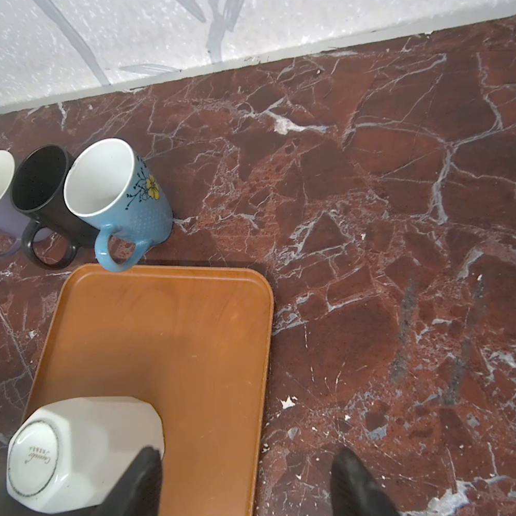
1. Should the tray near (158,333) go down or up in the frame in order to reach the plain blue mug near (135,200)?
up
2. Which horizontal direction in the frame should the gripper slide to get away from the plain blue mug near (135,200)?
right
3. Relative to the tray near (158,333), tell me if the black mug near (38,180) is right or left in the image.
left
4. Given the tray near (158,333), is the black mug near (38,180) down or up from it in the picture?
up
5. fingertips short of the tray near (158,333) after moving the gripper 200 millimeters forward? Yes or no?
yes
